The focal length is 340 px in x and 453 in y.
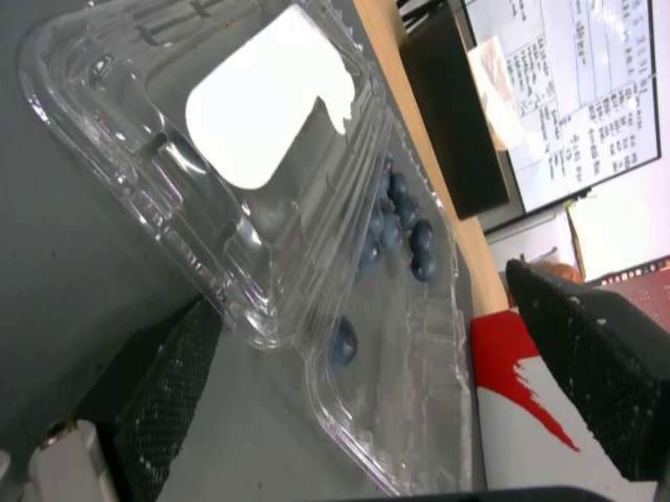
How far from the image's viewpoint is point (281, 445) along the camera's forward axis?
0.429ft

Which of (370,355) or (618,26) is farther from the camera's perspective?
(618,26)

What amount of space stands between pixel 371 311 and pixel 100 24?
16.5 centimetres

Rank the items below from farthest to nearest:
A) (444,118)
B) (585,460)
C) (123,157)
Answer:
(444,118) → (585,460) → (123,157)

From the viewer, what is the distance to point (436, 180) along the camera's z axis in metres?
0.485

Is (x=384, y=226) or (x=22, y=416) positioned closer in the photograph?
(x=22, y=416)

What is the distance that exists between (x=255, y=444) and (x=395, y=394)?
0.115 metres

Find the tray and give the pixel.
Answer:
(401, 230)

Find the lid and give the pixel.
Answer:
[265, 118]

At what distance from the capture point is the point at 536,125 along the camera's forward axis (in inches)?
96.97

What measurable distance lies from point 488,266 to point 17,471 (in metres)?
0.720

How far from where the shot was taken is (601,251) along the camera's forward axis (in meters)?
2.795

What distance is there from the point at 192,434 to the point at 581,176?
317.7 cm

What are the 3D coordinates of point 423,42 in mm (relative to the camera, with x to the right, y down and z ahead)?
(120, -214, 455)

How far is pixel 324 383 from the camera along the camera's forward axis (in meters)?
0.159

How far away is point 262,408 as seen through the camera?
0.128m

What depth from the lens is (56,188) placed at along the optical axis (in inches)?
3.46

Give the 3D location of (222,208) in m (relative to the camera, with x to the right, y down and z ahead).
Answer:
(-0.043, -0.013, 0.129)

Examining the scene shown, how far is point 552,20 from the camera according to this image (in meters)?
2.074
